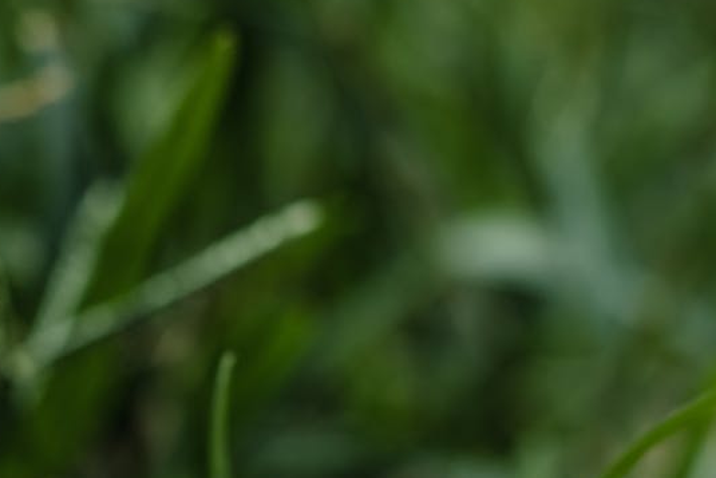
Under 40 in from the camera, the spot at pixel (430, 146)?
Yep
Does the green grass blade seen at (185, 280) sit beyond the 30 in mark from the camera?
Nope
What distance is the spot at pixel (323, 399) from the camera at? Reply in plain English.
The scene depth at the spot at pixel (323, 399) is 21.4 in.
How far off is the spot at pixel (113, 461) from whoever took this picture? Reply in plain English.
The spot at pixel (113, 461) sits 19.4 in from the camera.
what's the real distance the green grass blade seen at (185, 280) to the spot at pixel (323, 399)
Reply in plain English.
The direct distance between the green grass blade seen at (185, 280) and the spot at pixel (323, 399) works out to 4.9 in.
